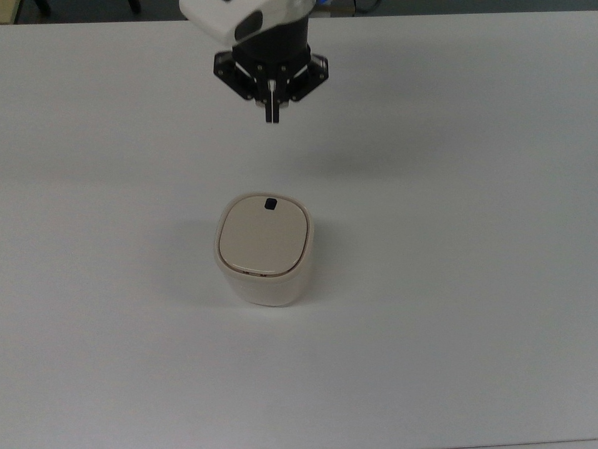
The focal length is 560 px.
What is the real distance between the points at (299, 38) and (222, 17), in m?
0.103
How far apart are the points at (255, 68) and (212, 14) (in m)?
0.122
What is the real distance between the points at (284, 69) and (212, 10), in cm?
13.2
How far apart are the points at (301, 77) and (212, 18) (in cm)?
17.6
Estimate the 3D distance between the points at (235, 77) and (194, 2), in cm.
14.1
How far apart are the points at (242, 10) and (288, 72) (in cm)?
13.2
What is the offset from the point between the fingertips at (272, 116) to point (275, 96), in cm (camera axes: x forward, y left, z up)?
-4.8, -0.9, 1.4
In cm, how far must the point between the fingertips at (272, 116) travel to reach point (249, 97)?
5.6
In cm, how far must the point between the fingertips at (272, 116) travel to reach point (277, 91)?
5.9
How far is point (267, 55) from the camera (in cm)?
56.0
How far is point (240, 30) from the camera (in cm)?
48.9
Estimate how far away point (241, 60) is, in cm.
59.7
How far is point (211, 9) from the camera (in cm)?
47.9
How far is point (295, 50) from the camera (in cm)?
56.8
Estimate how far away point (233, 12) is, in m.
0.477
